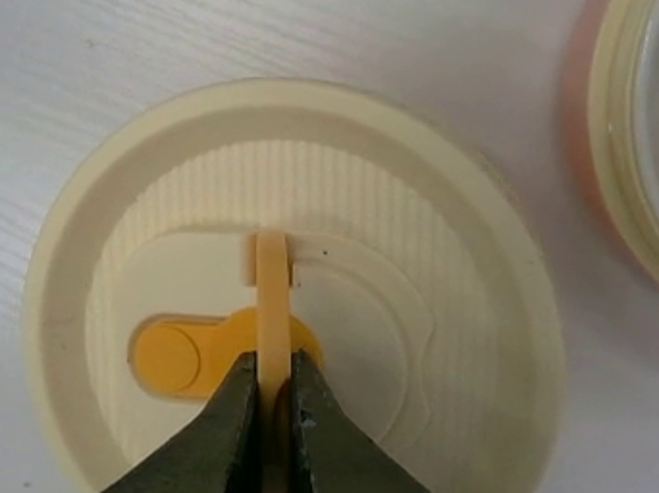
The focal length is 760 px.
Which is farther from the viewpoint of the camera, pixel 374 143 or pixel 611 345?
pixel 611 345

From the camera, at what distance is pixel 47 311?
0.520 feet

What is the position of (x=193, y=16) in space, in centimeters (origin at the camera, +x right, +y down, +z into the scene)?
(-3.8, -6.4, 21.1)

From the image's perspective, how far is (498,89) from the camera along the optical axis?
210 mm

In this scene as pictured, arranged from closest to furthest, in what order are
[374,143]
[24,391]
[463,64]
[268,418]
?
[268,418]
[374,143]
[463,64]
[24,391]

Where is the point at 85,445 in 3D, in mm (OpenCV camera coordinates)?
(-54, 44, 163)

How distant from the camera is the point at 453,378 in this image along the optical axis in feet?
0.505

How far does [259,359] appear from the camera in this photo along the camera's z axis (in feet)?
0.463

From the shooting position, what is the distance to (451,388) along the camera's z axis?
0.154 metres

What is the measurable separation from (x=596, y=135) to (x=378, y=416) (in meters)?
0.078

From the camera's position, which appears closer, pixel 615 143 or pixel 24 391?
pixel 615 143

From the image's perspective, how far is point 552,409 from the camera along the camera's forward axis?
5.90 inches

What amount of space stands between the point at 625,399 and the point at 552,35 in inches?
4.18

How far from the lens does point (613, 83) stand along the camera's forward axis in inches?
6.42

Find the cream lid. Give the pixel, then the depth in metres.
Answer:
(448, 303), 0.152 metres

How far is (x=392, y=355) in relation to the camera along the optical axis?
153 mm

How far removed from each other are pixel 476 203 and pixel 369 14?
0.086 metres

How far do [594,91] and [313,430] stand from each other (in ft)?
0.348
